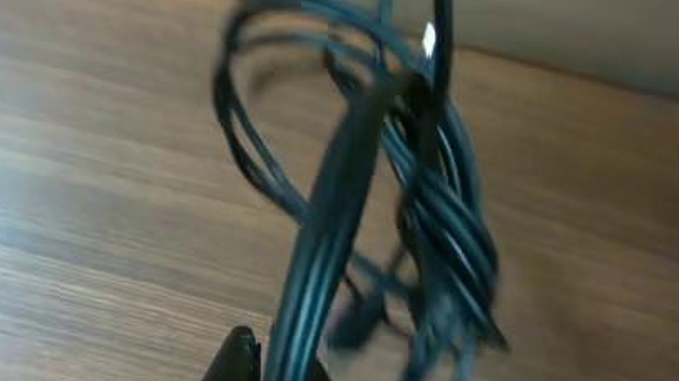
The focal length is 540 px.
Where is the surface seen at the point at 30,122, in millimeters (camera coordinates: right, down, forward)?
(-221, -48, 361)

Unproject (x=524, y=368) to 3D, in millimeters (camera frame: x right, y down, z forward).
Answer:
(120, 117, 384)

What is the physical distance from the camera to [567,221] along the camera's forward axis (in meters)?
0.42

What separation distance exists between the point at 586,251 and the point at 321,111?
0.21 meters

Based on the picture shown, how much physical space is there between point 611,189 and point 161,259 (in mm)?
335

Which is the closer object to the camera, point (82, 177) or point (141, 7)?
point (82, 177)

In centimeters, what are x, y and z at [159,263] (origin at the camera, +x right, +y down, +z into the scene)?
(-12.1, 4.9, 35.4)

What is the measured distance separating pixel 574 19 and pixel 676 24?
64 mm

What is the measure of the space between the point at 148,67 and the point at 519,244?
30.1cm

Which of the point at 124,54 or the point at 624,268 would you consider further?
the point at 624,268

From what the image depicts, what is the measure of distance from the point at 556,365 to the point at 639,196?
147 mm

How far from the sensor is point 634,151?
45.1 cm

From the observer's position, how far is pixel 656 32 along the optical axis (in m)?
0.41

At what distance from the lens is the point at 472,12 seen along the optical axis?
41.7 cm

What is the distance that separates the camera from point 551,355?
1.282 feet

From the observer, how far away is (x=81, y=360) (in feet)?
1.08

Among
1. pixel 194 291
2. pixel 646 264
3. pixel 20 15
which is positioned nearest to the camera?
pixel 194 291

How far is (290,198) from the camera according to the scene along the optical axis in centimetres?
38.5

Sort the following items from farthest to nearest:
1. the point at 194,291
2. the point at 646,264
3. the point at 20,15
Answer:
the point at 646,264 → the point at 20,15 → the point at 194,291

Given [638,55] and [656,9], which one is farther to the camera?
[638,55]

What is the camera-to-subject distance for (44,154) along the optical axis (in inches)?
14.05

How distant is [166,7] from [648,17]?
0.35 meters

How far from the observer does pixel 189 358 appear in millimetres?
342
